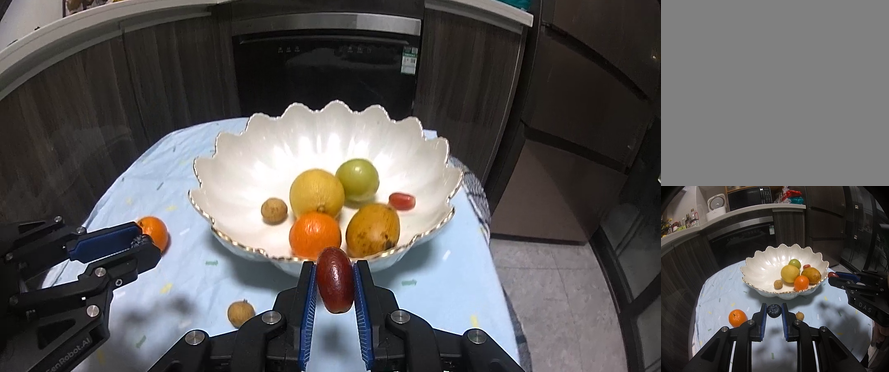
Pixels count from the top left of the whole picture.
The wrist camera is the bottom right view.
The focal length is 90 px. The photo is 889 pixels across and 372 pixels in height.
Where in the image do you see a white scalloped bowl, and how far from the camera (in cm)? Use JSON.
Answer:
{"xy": [761, 266], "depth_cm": 34.5}

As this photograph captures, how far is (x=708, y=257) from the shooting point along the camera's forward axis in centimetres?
58.7

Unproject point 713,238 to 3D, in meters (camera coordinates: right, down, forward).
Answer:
(-0.511, -0.370, 0.535)

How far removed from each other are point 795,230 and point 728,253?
676mm

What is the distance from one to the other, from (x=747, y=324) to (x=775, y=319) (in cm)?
14.0

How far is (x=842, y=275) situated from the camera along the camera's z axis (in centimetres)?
13.3

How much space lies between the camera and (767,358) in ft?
0.423

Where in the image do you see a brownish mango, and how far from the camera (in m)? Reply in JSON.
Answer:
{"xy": [811, 275], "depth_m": 0.232}

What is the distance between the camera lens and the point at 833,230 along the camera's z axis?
735 millimetres

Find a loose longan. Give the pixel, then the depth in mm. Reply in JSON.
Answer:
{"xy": [799, 315], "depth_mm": 179}

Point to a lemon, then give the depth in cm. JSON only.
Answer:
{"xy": [790, 274], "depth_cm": 24.2}

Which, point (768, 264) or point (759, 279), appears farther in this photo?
point (768, 264)

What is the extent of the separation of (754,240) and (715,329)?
2.349 ft

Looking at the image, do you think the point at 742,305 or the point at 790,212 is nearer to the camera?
the point at 742,305

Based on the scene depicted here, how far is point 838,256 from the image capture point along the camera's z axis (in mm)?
1018

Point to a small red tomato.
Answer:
(806, 266)

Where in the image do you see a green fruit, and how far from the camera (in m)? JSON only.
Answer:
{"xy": [794, 263], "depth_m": 0.284}

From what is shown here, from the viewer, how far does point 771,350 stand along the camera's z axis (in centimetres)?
14.3

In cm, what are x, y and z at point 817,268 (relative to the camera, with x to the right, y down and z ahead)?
(15.4, -5.2, 28.1)

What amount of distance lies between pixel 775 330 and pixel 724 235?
755 mm

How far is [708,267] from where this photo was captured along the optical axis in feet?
1.895

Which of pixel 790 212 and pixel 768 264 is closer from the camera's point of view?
pixel 768 264

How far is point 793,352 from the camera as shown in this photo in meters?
0.133
